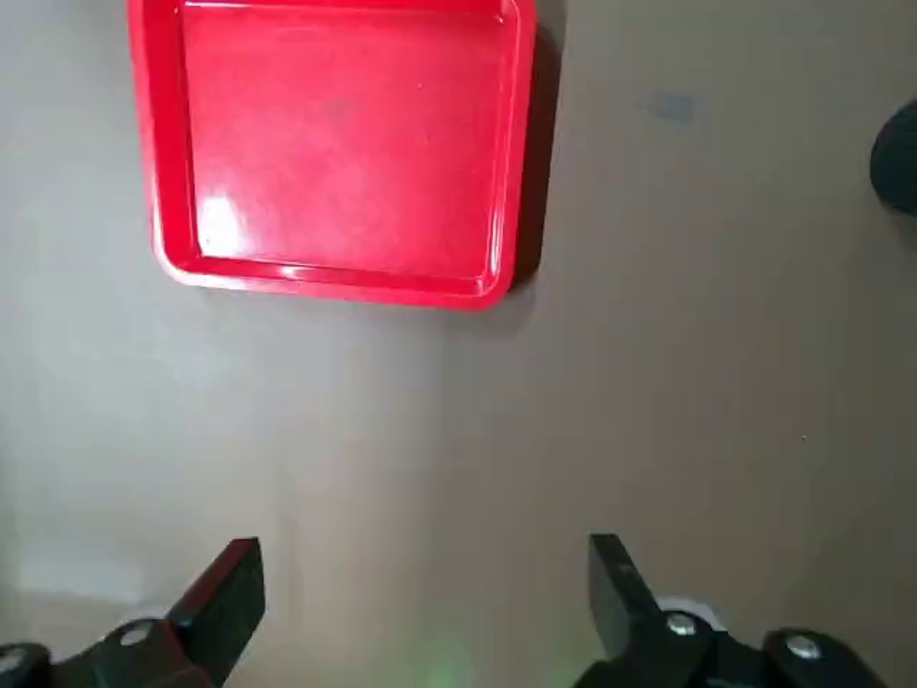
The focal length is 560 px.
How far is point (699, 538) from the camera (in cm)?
55.6
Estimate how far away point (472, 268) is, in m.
0.504
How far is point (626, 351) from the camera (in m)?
0.511
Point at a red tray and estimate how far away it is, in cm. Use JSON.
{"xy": [335, 142], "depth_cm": 48.6}
